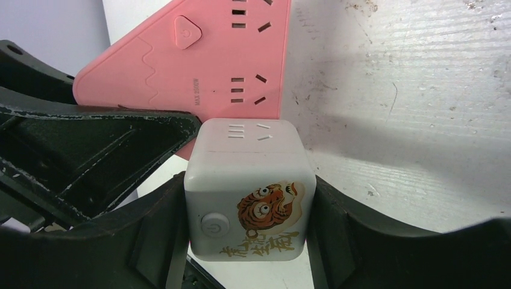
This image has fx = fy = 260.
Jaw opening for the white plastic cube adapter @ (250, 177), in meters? About 0.054 m across.
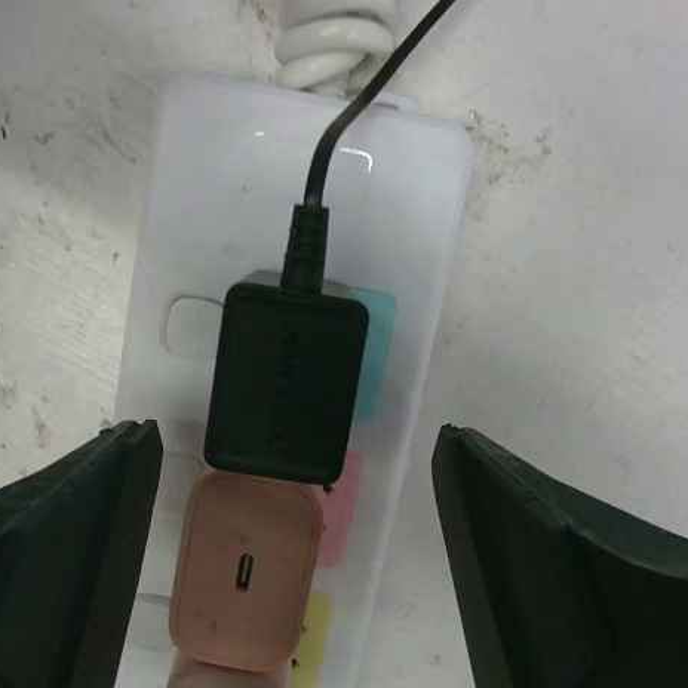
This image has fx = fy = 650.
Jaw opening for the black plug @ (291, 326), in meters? About 0.026 m across.
